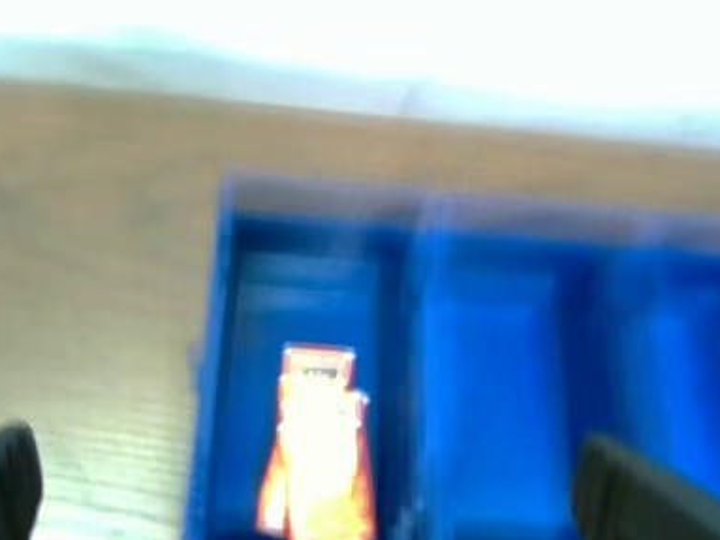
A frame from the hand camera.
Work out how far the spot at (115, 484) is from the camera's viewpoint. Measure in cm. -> 29.5 centimetres.
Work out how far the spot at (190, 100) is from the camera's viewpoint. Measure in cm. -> 37.9 centimetres.
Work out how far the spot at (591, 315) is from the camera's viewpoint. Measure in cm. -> 33.5 centimetres.
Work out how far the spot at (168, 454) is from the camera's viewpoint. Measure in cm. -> 30.5 centimetres.
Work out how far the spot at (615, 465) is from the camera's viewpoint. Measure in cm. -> 8.5 centimetres.
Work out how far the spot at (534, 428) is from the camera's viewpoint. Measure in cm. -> 34.7 centimetres.
